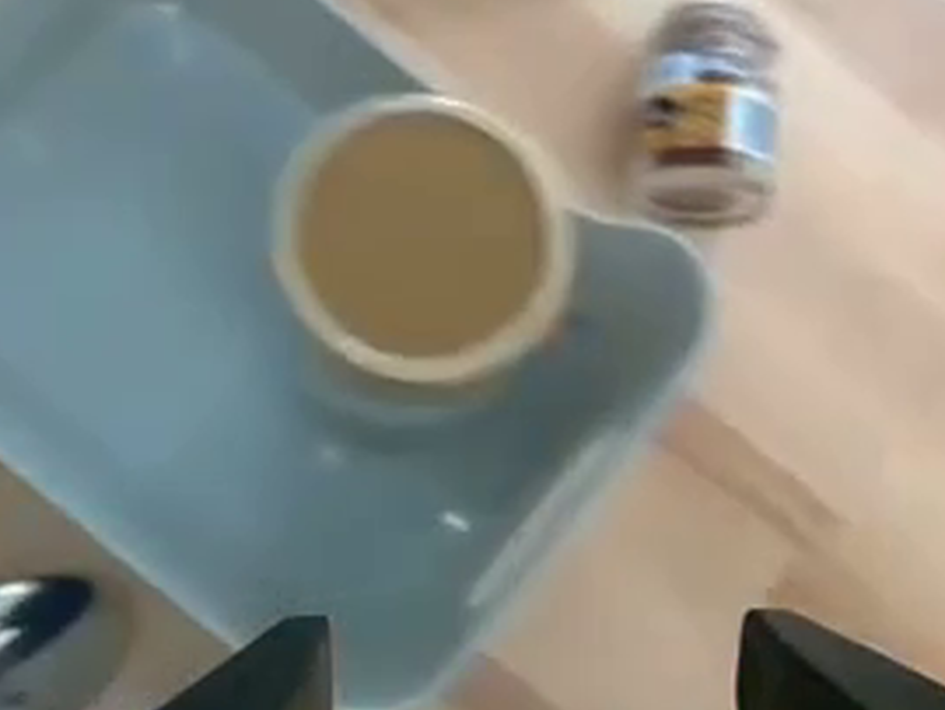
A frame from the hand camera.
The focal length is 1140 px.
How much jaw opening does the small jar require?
Approximately 4.0 cm.

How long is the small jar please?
6.3 cm.

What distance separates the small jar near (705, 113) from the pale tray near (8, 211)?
19.7 cm

